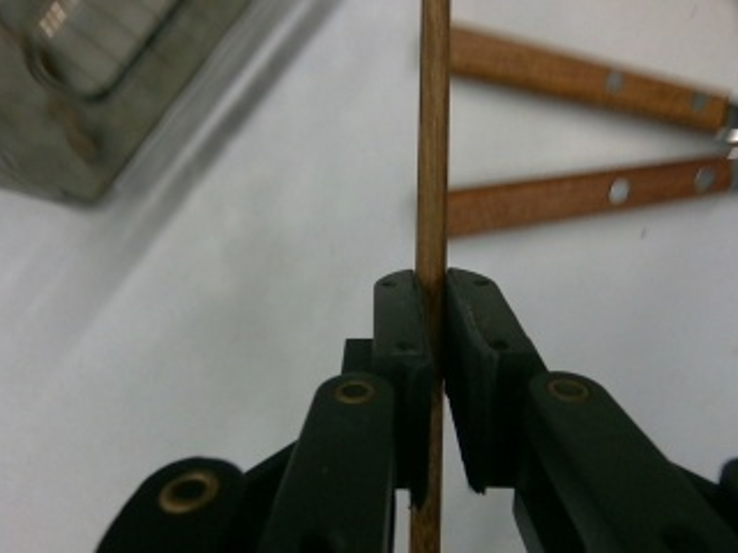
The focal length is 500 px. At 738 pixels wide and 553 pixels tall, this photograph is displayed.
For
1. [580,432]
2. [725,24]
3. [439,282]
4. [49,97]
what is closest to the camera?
[580,432]

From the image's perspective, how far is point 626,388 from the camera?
16.4 centimetres

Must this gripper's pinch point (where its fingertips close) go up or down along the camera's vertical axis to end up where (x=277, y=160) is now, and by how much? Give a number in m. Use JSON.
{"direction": "up", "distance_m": 0.048}

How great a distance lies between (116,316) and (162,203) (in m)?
0.04

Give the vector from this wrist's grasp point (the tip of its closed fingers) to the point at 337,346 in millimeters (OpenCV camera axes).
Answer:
(-25, 16, 57)

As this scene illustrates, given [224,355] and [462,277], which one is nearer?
[462,277]

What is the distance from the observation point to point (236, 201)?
0.571ft

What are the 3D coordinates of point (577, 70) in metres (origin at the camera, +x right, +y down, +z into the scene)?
(0.067, -0.066, 0.157)

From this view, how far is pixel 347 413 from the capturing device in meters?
0.07

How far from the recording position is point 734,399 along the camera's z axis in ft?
0.53

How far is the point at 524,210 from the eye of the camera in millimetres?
158

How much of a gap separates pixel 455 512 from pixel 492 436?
108mm

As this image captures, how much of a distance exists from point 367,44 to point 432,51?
9.8cm

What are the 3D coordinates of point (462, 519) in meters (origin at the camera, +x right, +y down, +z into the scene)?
(0.031, 0.081, 0.165)

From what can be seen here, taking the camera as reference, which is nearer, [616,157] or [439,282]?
[439,282]

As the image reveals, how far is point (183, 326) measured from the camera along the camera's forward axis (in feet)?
0.57

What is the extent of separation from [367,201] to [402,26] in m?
0.06

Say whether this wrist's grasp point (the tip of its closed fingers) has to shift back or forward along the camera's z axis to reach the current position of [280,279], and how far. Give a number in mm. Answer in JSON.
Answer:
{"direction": "forward", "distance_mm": 59}

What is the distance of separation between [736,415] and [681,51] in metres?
0.13

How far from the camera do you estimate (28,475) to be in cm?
17.4

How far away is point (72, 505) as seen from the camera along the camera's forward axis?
17.3 centimetres

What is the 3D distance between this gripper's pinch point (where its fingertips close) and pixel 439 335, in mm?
20

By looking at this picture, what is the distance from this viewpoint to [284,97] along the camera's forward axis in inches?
6.87

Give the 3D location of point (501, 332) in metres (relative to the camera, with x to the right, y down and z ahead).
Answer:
(0.021, 0.009, 0.078)

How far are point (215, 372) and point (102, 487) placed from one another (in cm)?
5.5

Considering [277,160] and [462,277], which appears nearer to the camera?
[462,277]

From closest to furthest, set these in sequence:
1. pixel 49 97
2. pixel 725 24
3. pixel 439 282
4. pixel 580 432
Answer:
pixel 580 432 < pixel 439 282 < pixel 49 97 < pixel 725 24
